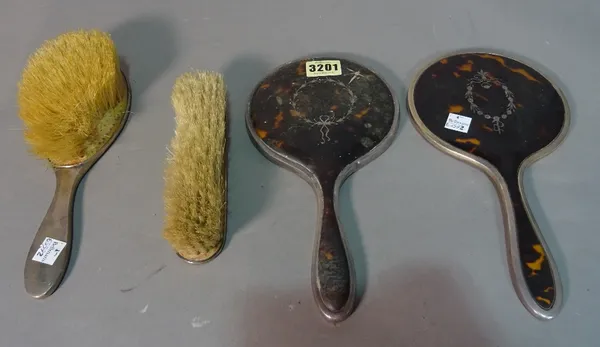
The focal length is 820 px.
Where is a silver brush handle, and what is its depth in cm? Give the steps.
Location: (53, 238)
Opposite edges: (37, 297), (73, 167)
Size in pixels = sqrt((73 - 37)^2 + (297 - 167)^2) = 135 px
Actual size ≈ 12.6 cm
Distance = focal length * actual size / size in pixels = 820 * 12.6 / 135 = 76.5 cm
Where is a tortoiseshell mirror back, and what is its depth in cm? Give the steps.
Location: (324, 149)
Opposite edges: (318, 57), (336, 321)
Size in pixels = sqrt((336 - 318)^2 + (321 - 57)^2) = 265 px
Actual size ≈ 26.1 cm
Distance = focal length * actual size / size in pixels = 820 * 26.1 / 265 = 80.8 cm
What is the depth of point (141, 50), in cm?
91.6
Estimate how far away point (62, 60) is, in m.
0.82
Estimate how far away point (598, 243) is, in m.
0.76
